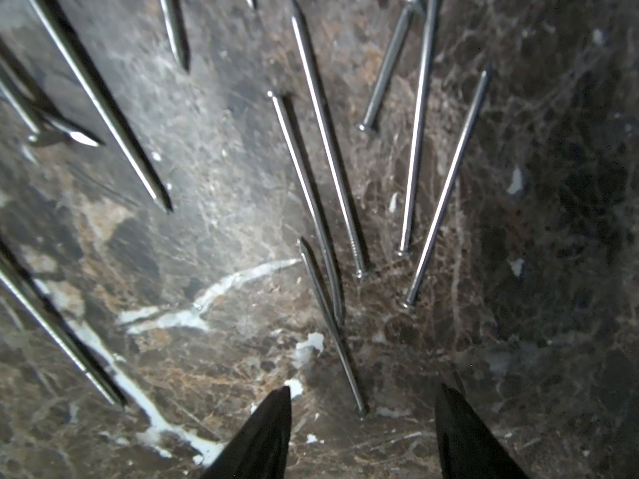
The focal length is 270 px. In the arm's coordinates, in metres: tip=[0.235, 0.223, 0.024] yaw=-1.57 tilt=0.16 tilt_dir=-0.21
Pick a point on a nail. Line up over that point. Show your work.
Nail: at (482, 85)
Where the gripper would land: (360, 367)
Offset right in the image ≈ 0.034 m
Offset up in the image ≈ 0.094 m
Image right, in the arm's axes = (cos(yaw), sin(yaw)) = (cos(-1.57), sin(-1.57)) = (0.001, -1.000)
Image up, in the arm's axes = (-sin(yaw), cos(yaw)) = (1.000, 0.001)
Move = offset right * image right + offset up * image up = 0.034 * (0.001, -1.000) + 0.094 * (1.000, 0.001) = (0.094, -0.034) m
Goal = tip + move = (0.235, 0.223) + (0.094, -0.034) = (0.329, 0.189) m
Length of the move = sqrt(0.094^2 + (-0.034)^2) = 0.100 m
Lined up already (within 0.02 m)? 0.100 >= 0.02, so no
